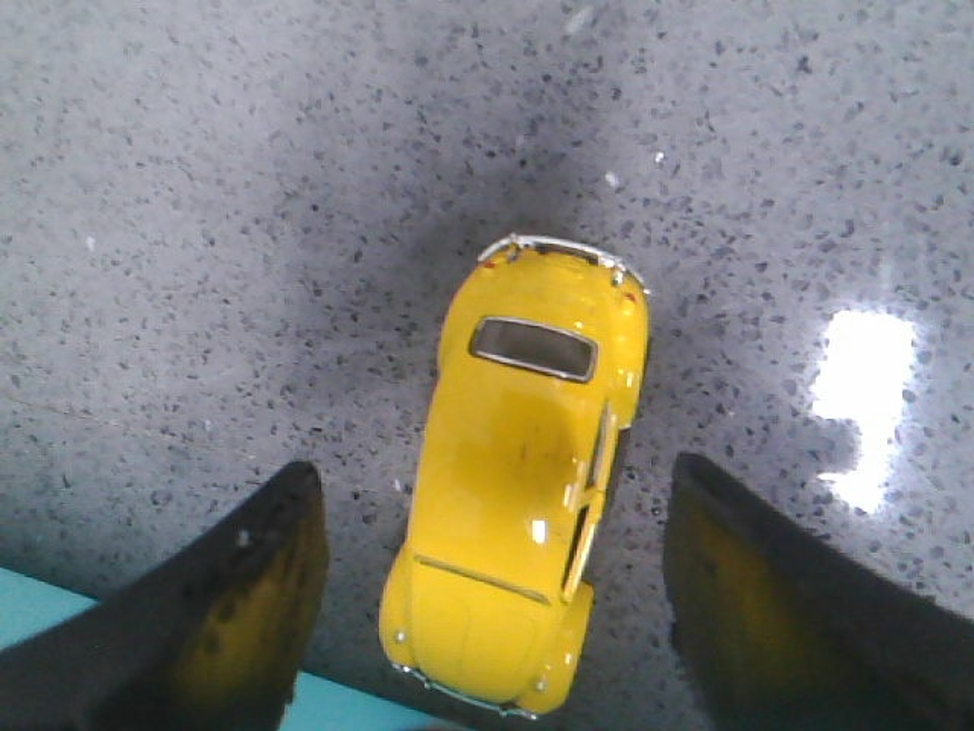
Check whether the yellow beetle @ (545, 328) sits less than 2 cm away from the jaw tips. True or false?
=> False
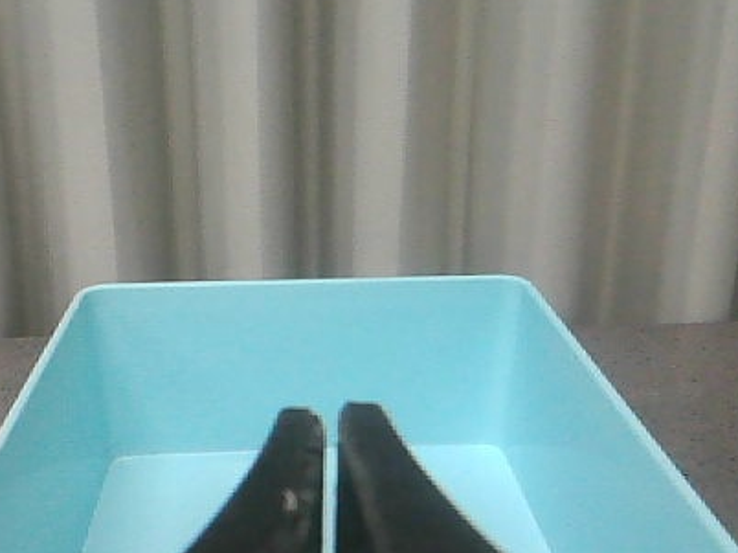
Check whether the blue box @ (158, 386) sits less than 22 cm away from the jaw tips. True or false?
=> False
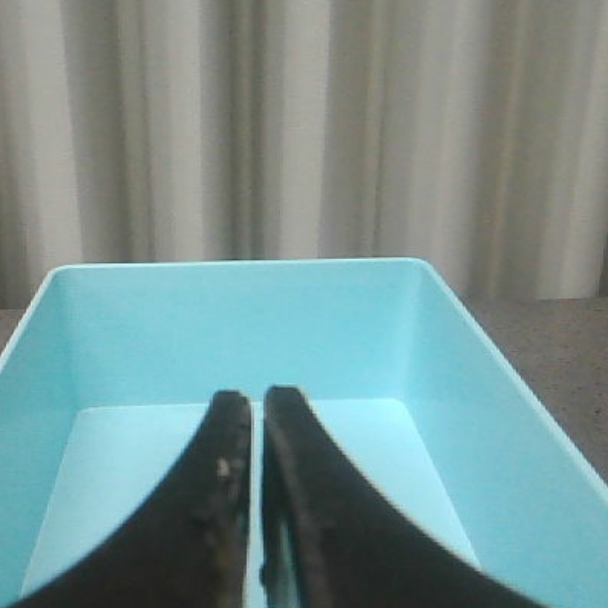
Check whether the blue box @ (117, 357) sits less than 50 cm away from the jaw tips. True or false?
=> True
